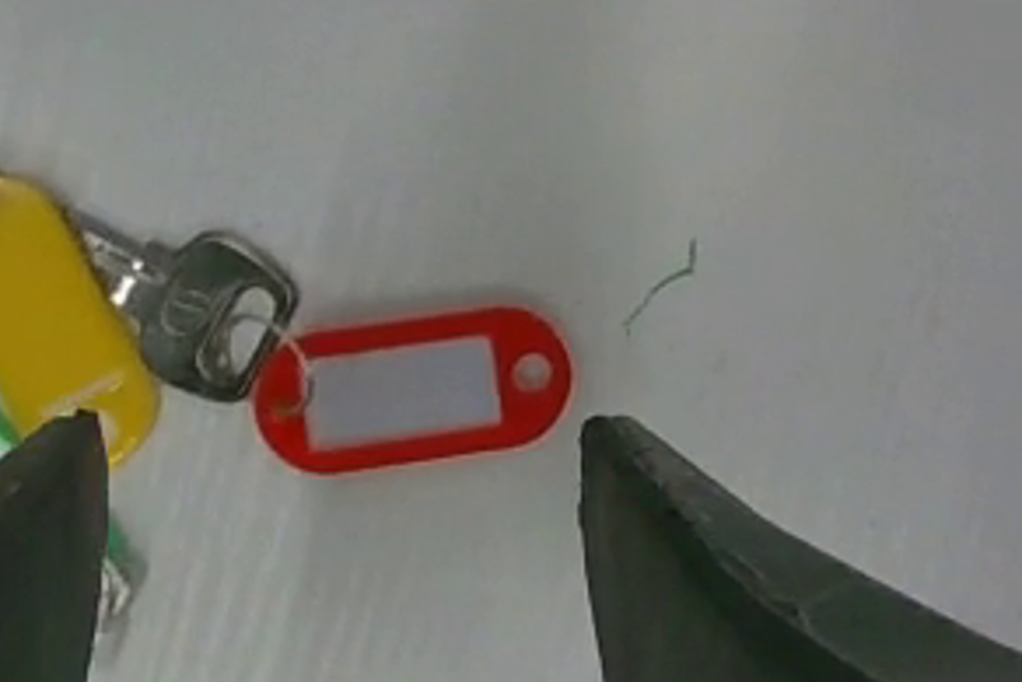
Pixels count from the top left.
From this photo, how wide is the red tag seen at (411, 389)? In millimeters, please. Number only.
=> 22
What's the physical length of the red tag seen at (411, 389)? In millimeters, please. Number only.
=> 49
